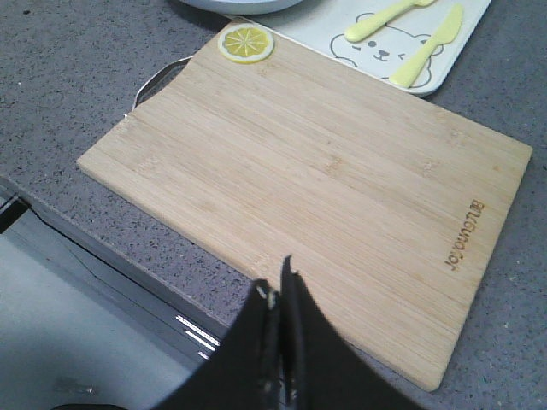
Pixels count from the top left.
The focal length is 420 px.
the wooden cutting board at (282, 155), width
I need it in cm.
Maybe 32.1 centimetres.
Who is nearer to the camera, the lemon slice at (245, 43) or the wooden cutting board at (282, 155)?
The closer one is the wooden cutting board.
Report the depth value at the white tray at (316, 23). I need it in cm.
48.8 centimetres from the camera.
